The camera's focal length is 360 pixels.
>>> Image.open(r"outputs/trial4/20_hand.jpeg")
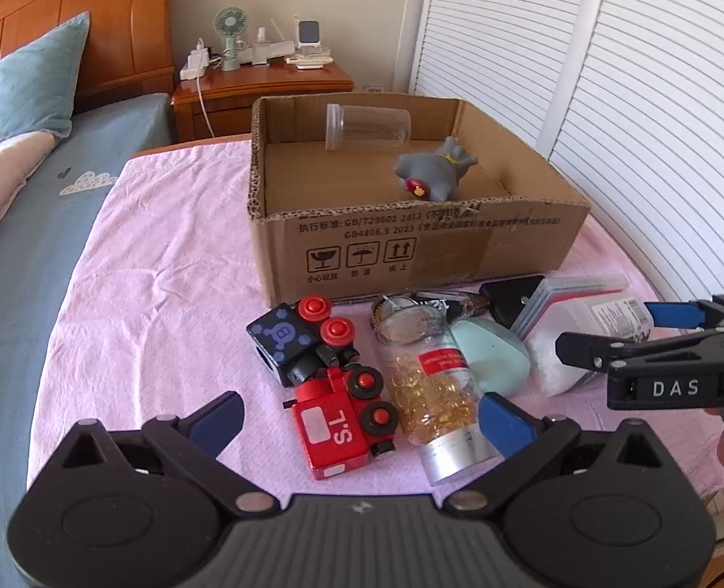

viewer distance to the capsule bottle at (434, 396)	0.169 metres.
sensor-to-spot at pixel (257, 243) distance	0.195 metres.
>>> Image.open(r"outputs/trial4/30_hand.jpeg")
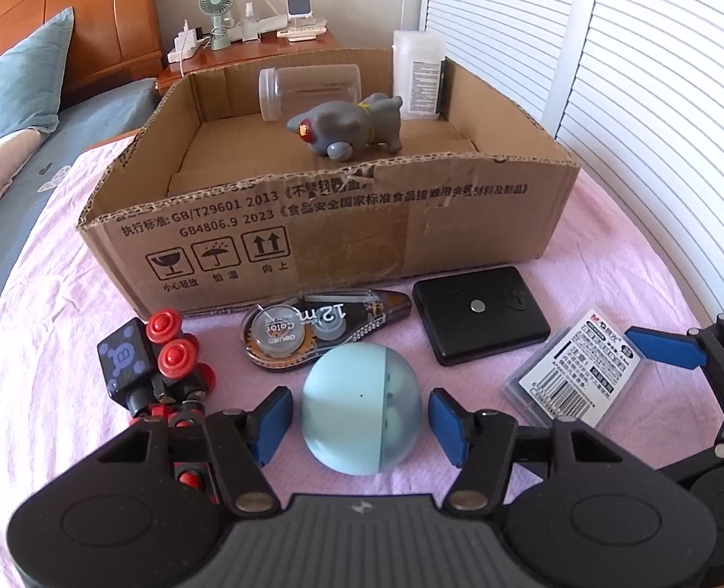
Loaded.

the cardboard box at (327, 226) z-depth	0.160 metres.
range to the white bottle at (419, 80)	0.277 metres.
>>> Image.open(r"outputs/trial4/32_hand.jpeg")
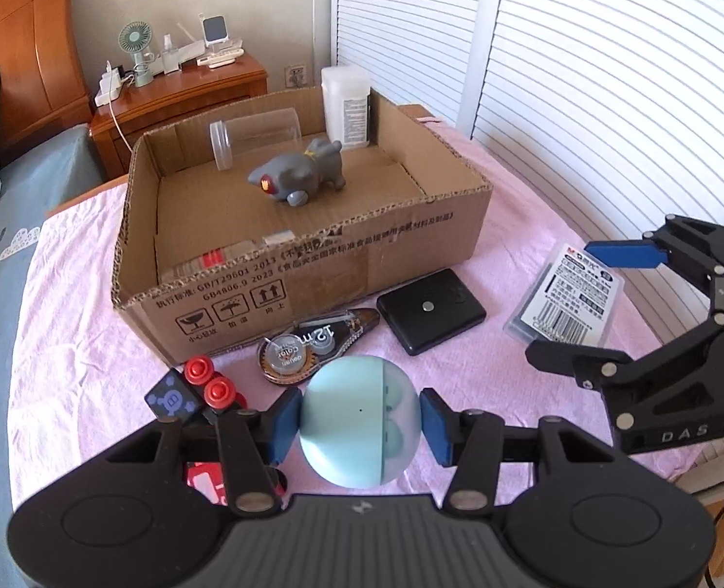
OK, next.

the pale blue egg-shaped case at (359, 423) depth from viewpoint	0.127 metres.
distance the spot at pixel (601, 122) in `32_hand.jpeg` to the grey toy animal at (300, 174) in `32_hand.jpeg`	0.438 metres.
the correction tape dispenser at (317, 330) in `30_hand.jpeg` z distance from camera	0.177 metres.
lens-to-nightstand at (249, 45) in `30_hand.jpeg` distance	0.796 metres.
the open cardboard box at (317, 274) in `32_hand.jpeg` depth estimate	0.220 metres.
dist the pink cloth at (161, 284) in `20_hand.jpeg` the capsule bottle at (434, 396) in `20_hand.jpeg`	0.212 metres.
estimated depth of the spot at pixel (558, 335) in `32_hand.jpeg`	0.166 metres.
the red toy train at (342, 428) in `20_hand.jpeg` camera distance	0.165 metres.
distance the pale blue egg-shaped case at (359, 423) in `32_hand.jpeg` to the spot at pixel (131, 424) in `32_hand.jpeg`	0.179 metres.
